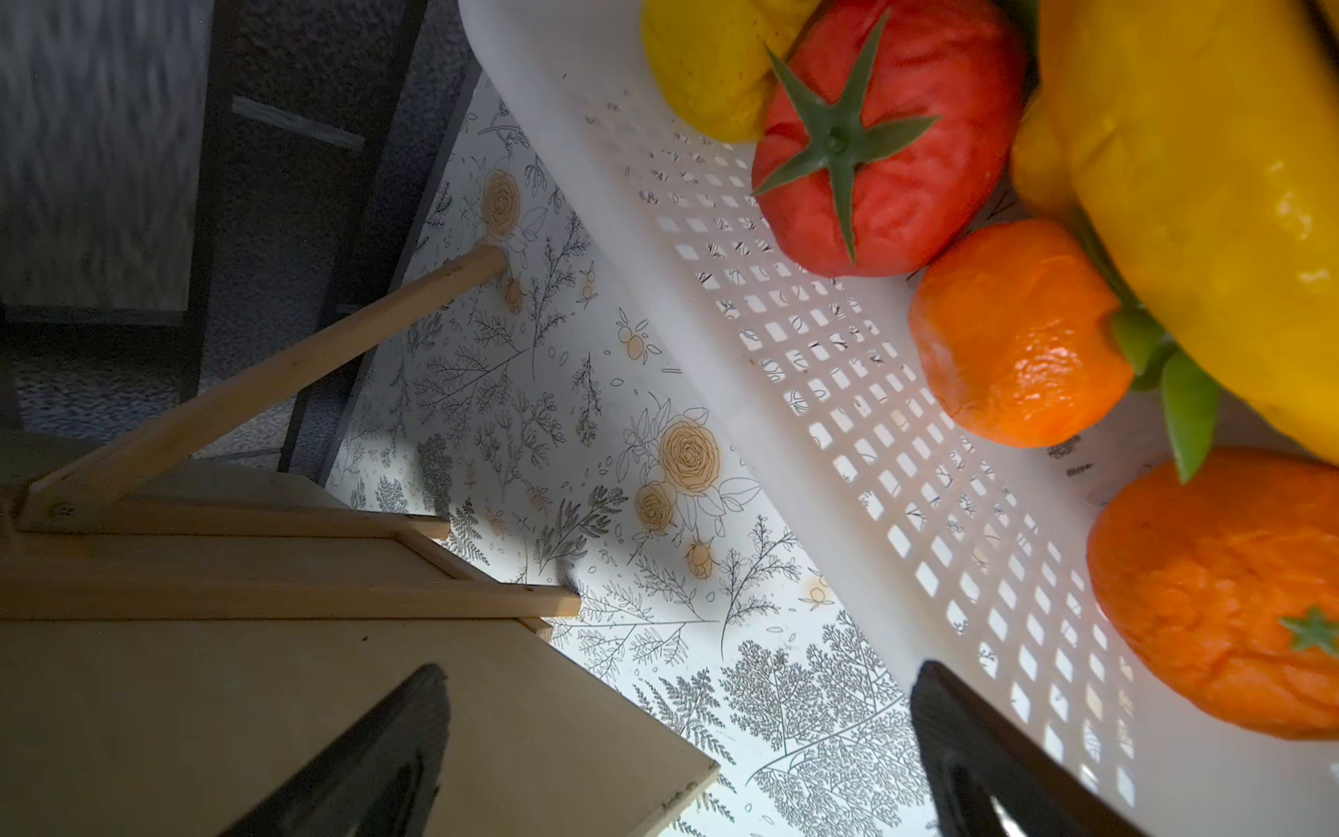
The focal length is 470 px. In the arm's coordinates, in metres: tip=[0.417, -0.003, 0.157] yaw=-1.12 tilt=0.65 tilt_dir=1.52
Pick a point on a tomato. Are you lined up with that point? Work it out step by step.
Tomato: pixel (883, 137)
Spot straight below the gripper: (855, 497)
Gap right in the image ≈ 0.017 m
Gap up in the image ≈ 0.114 m
Image right, in the arm's axes = (cos(yaw), sin(yaw)) = (cos(-1.12), sin(-1.12)) = (0.436, -0.900)
Image up, in the arm's axes = (-sin(yaw), cos(yaw)) = (0.900, 0.436)
Move = gap right × image right + gap up × image up = 0.017 × (0.436, -0.900) + 0.114 × (0.900, 0.436) = (0.110, 0.034) m
New position = tip + move = (0.417, -0.003) + (0.110, 0.034) = (0.527, 0.031) m
Length of the move = √(0.110² + 0.034²) = 0.115 m
Lined up (within 0.02 m)? 0.115 ≥ 0.02, so no
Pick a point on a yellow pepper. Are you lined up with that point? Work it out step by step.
Yellow pepper: pixel (1196, 181)
Spot straight below the gripper: (855, 497)
Gap right in the image ≈ 0.075 m
Gap up in the image ≈ 0.093 m
Image right, in the arm's axes = (cos(yaw), sin(yaw)) = (cos(-1.12), sin(-1.12)) = (0.436, -0.900)
Image up, in the arm's axes = (-sin(yaw), cos(yaw)) = (0.900, 0.436)
Move = gap right × image right + gap up × image up = 0.075 × (0.436, -0.900) + 0.093 × (0.900, 0.436) = (0.116, -0.027) m
New position = tip + move = (0.417, -0.003) + (0.116, -0.027) = (0.533, -0.030) m
Length of the move = √(0.116² + (-0.027)²) = 0.119 m
Lined up (within 0.02 m)? 0.119 ≥ 0.02, so no
